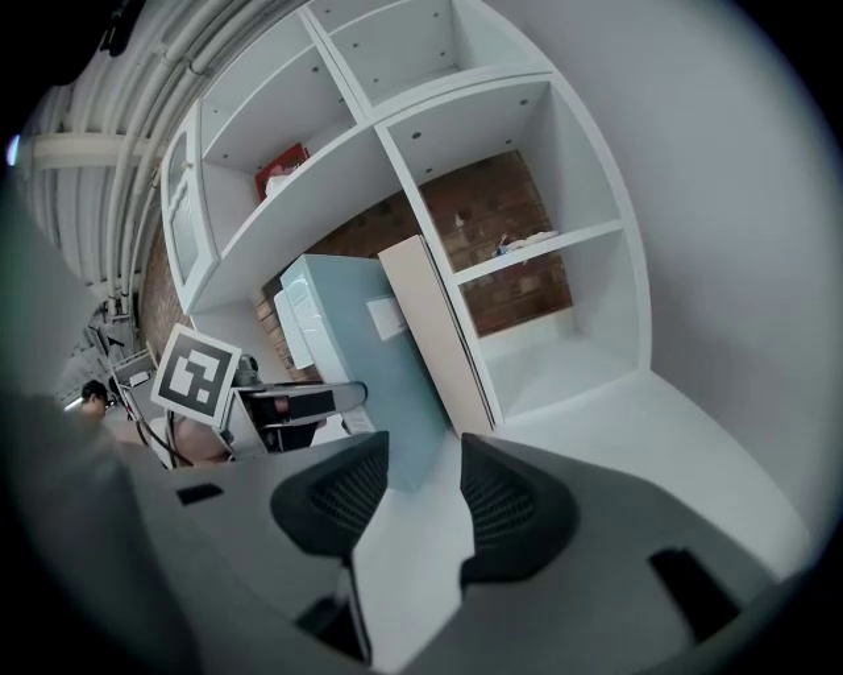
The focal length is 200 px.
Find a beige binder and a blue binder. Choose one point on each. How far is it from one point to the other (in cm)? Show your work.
Beige binder: at (428, 330), depth ≈ 26.2 cm
Blue binder: at (364, 344), depth ≈ 22.7 cm
Difference in the image plane ≈ 7.8 cm
Depth difference = 26.2 - 22.7 = 3.5 cm
Straight-line distance = sqrt(difference in the image plane^2 + depth difference^2) = sqrt(7.8^2 + 3.5^2) = 8.5 cm
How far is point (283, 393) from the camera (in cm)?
14.5
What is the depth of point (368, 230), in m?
0.532
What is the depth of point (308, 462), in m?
0.056
